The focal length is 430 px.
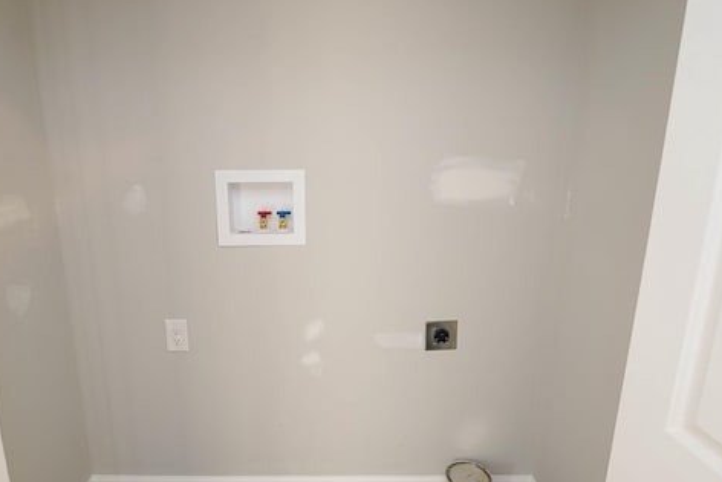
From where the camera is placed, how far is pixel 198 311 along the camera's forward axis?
61.0 inches

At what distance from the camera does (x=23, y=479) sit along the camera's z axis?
49.3 inches

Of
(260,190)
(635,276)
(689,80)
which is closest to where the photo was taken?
(689,80)

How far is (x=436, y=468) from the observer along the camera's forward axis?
5.95ft

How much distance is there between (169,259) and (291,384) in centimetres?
67

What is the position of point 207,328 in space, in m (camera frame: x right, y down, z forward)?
(-0.58, 0.33, 1.57)

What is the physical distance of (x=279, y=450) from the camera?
173 cm

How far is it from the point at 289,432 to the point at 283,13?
155 centimetres

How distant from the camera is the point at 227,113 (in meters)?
1.39

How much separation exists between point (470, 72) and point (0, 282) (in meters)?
1.58

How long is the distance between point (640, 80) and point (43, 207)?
1.86 m

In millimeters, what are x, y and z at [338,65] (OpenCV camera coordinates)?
(-79, -587, 1388)

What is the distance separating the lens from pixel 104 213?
1.43 metres

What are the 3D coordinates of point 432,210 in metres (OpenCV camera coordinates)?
(0.24, -0.11, 1.54)

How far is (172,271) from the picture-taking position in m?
1.51

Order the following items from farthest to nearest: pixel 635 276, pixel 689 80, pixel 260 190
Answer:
pixel 260 190 → pixel 635 276 → pixel 689 80

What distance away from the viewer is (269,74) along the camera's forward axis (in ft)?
4.50

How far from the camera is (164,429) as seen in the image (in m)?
1.66

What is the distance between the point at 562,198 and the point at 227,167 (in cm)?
118

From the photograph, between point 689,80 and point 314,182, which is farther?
point 314,182

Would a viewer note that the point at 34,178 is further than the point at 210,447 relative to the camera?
No

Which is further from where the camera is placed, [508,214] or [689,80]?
[508,214]

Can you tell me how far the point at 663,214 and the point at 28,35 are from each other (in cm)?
175
